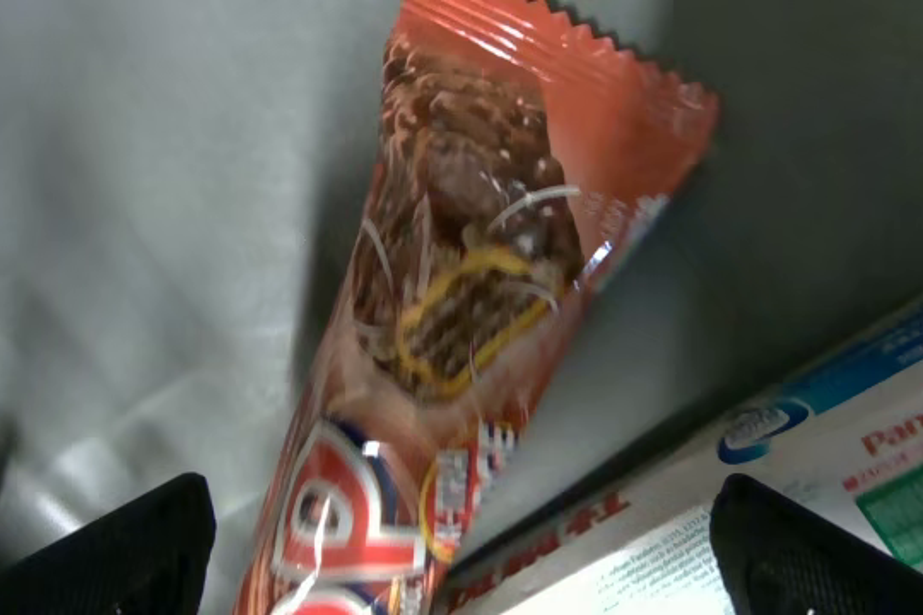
The lateral and vertical move bringing the gripper in line with the Panadol box at pixel (865, 462) is seven centimetres right and one centimetre up.
The lateral and vertical move bringing the gripper in line with the snack wrapper at pixel (472, 325) is zero centimetres right and three centimetres up.
To be level with the snack wrapper at pixel (472, 325), the gripper must still advance one centimetre.
